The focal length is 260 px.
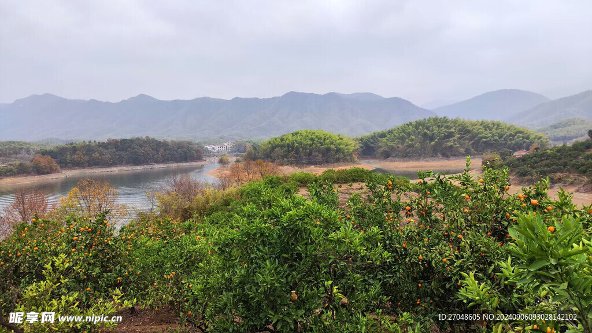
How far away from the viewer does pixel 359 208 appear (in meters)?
3.15

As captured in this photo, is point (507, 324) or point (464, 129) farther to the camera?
point (464, 129)

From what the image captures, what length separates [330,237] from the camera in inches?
72.4

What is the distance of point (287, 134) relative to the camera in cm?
6406

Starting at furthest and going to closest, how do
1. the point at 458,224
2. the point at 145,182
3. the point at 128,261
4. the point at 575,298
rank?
the point at 145,182
the point at 128,261
the point at 458,224
the point at 575,298

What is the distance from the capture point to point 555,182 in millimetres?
23297

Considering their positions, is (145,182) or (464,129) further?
(464,129)

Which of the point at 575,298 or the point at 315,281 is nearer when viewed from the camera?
the point at 575,298

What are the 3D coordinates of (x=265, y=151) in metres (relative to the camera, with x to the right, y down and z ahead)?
(-6.91, -3.49, 60.12)

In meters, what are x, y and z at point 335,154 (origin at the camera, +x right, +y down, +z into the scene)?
(8.91, -2.71, 60.31)

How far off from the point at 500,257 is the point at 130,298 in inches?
159

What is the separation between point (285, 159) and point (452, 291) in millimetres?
55308

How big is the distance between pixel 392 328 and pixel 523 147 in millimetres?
77659

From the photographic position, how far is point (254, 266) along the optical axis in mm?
1958

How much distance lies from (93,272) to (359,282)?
3.20 metres

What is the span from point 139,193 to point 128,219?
18687 mm

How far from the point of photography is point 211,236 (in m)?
3.64

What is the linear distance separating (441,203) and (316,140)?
58.2 metres

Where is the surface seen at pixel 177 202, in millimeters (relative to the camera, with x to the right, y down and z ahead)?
(-10747, 3232, 24000)

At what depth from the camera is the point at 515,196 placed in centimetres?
253

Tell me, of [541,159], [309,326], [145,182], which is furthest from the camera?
[145,182]

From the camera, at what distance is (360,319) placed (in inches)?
71.7

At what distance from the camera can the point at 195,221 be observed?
22.8 feet
